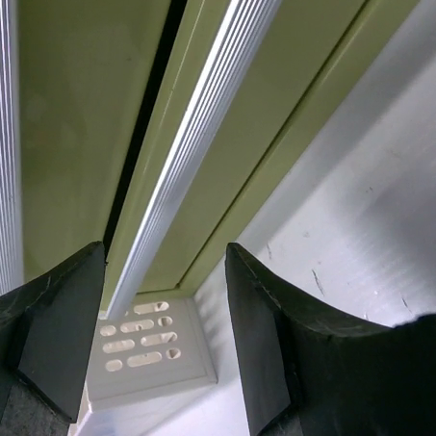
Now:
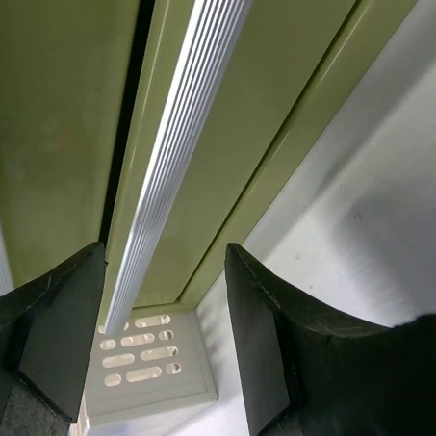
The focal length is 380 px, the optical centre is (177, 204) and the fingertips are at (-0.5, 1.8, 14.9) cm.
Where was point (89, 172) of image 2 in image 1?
[105, 160]
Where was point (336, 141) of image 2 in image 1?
[346, 121]
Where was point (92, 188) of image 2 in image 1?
[106, 175]
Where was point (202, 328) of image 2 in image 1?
[201, 314]
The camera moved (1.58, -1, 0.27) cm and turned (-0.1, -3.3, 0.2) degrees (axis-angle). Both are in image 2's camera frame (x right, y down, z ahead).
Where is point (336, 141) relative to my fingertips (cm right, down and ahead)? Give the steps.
Match in image 1: (346, 121)
Lens distortion: small
With the camera's turn undone = (346, 121) rotated by (0.1, 3.3, -0.2) degrees = (373, 117)
Disparity in x = 373 - 336 = 37 px
Pixels from centre = 373 - 177 = 196 px
Depth = (focal length * move right - pixels from centre * move ahead) / disparity = (380 * 1.58 - 196 * 0.27) / 37 = (600.4 - 52.92) / 37 = 547.48 / 37 = 14.8 cm
Right of the camera = (x - centre x) * depth / focal length = (336 - 177) * 14.8 / 380 = 6.2 cm
Down from the camera = (y - centre y) * depth / focal length = (141 - 204) * 14.8 / 380 = -2.5 cm
Offset = (right, down, depth) - fingertips = (6.2, -2.5, 14.8) - (-0.5, 1.8, 14.9) = (6.7, -4.3, -0.1) cm
Between the fingers? no
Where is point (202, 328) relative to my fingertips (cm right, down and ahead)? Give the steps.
Match in image 1: (201, 314)
Lens distortion: small
With the camera's turn undone = (201, 314) rotated by (0.1, 3.3, -0.2) degrees = (223, 314)
Disparity in x = 223 - 202 = 21 px
Pixels from centre = 223 - 177 = 46 px
Depth = (focal length * move right - pixels from centre * move ahead) / disparity = (380 * 1.58 - 46 * 0.27) / 21 = (600.4 - 12.42) / 21 = 587.98 / 21 = 28.0 cm
Right of the camera = (x - centre x) * depth / focal length = (202 - 177) * 28.0 / 380 = 1.8 cm
Down from the camera = (y - centre y) * depth / focal length = (328 - 204) * 28.0 / 380 = 9.1 cm
Offset = (right, down, depth) - fingertips = (1.8, 9.1, 28.0) - (-0.5, 1.8, 14.9) = (2.3, 7.3, 13.1) cm
Between the fingers? no
